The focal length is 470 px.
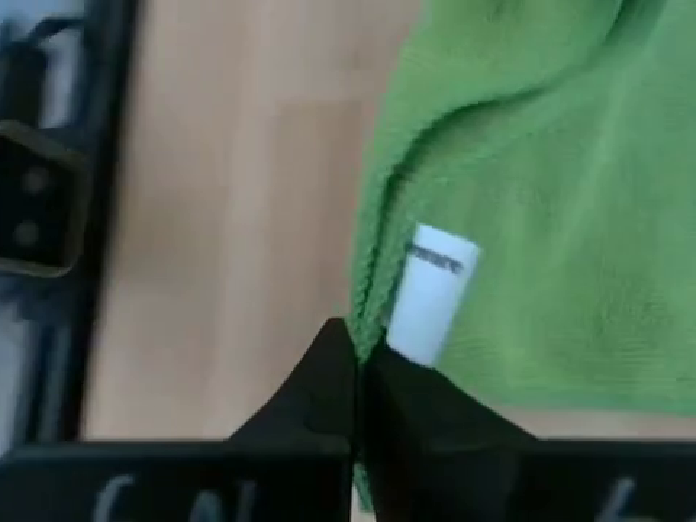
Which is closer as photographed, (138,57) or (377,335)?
(377,335)

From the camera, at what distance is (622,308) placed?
151mm

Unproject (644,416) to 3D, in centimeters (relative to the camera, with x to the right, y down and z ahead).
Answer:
(9.1, 4.8, 14.9)

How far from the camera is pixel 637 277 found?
0.498 feet

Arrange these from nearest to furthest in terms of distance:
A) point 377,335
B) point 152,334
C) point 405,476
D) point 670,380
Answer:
point 405,476
point 377,335
point 670,380
point 152,334

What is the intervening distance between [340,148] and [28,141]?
0.102 m

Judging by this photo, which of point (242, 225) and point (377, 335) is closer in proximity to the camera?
point (377, 335)

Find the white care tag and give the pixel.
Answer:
(428, 295)

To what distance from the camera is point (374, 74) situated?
0.174 metres

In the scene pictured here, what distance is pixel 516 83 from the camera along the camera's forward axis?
6.10 inches

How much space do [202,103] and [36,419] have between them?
136mm

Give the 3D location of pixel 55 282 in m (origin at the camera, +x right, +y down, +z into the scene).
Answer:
(-0.112, 0.008, 0.172)

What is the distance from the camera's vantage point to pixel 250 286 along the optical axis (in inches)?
6.65

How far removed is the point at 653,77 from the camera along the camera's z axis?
0.523ft

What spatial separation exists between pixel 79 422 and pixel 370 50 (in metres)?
0.177

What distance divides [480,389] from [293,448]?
0.128 meters

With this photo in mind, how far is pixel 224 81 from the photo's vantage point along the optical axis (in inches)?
7.06

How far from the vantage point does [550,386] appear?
15.0 centimetres
